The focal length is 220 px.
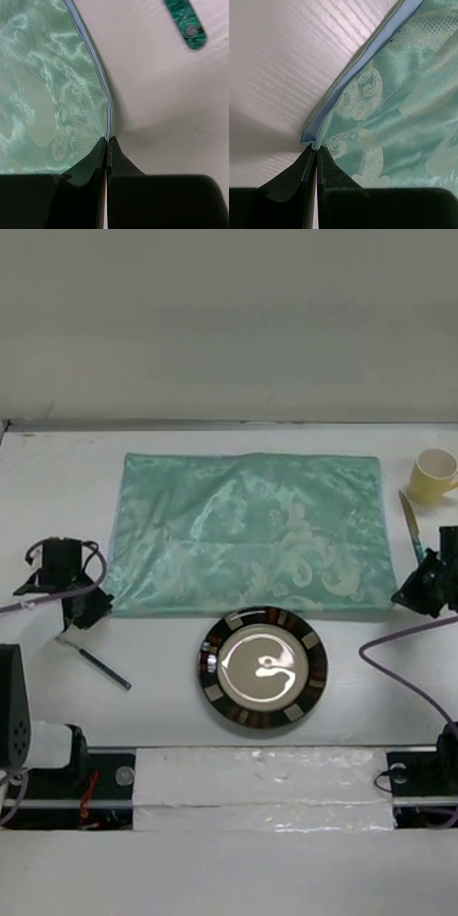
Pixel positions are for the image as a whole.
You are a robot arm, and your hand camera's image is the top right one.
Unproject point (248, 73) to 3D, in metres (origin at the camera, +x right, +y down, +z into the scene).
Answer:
(-0.050, -0.022, 0.115)

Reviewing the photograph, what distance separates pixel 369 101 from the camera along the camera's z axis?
5.75 inches

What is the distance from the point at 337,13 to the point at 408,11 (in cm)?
4.6

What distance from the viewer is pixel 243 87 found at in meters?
0.116

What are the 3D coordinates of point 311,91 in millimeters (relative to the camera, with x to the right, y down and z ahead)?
(-20, -14, 132)

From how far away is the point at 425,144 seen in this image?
0.181 meters

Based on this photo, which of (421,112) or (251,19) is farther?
(421,112)

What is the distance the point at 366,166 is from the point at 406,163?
3.7cm

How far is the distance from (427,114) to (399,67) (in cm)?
4.7

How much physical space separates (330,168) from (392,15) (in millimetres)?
98

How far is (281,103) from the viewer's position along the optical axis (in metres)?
0.128

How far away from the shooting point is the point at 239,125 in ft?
0.401

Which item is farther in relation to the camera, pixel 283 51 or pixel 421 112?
pixel 421 112

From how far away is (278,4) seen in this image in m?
0.109

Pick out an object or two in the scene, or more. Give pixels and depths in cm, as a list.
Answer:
- cloth (413, 100): 15.9 cm

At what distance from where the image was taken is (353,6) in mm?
126

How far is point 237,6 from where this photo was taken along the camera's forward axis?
0.336 feet

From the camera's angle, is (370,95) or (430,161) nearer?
(370,95)
